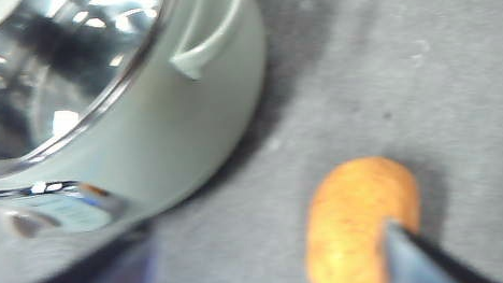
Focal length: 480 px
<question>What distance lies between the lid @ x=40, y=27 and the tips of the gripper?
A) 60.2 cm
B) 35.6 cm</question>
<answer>B</answer>
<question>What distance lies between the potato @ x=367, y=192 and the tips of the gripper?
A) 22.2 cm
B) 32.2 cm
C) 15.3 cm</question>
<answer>C</answer>
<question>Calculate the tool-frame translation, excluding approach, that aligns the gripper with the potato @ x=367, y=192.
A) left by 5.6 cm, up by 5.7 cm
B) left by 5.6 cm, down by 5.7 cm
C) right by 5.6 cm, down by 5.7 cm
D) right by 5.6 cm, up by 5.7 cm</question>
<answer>C</answer>
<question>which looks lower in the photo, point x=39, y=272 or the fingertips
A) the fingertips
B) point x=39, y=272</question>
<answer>B</answer>
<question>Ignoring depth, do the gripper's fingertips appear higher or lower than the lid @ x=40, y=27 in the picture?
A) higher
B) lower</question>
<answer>B</answer>
